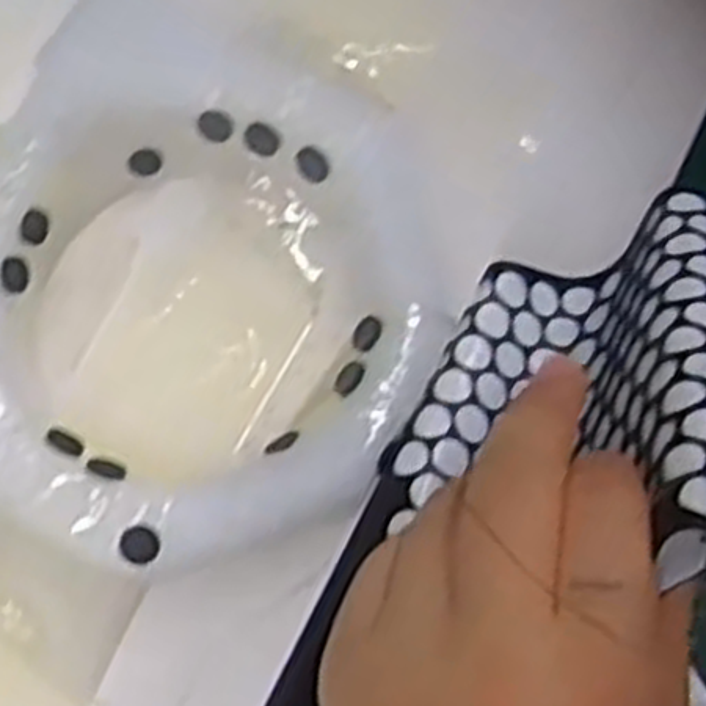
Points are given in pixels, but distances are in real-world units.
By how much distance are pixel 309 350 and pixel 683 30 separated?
0.504 feet

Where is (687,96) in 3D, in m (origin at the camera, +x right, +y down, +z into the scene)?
(0.103, -0.079, 0.373)

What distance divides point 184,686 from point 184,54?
0.180m

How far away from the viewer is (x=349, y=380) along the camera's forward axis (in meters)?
0.327

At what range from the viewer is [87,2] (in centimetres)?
35.6

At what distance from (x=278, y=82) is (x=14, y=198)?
0.080 metres

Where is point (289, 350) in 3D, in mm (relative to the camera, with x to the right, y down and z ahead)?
(-19, -1, 362)

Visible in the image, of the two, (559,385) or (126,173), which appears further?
(126,173)

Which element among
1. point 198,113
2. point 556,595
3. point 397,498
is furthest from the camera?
point 198,113

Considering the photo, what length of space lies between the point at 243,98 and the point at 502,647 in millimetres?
184

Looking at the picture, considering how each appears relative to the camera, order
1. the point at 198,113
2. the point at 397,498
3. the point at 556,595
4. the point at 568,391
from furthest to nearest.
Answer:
the point at 198,113
the point at 397,498
the point at 568,391
the point at 556,595

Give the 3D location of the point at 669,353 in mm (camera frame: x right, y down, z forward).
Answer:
(69, 0, 265)

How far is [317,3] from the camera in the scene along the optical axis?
1.274 ft

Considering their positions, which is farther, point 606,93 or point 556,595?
point 606,93

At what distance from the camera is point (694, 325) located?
0.267m

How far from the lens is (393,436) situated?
31.7 cm

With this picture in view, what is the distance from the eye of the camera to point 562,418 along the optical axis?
0.249 metres

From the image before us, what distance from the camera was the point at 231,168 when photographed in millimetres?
373

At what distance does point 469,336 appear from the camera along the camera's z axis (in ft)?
1.053

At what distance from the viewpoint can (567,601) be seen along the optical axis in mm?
222

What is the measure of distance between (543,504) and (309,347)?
5.57 inches

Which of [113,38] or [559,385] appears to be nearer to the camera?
[559,385]

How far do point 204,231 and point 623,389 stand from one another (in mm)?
149
